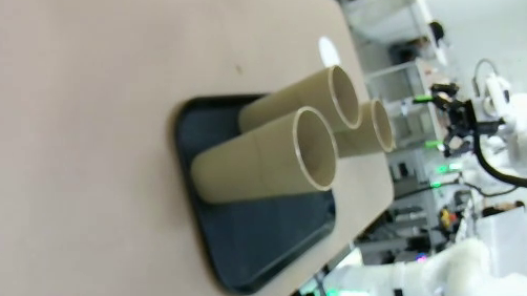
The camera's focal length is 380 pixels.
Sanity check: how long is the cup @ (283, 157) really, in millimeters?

approximately 168 mm

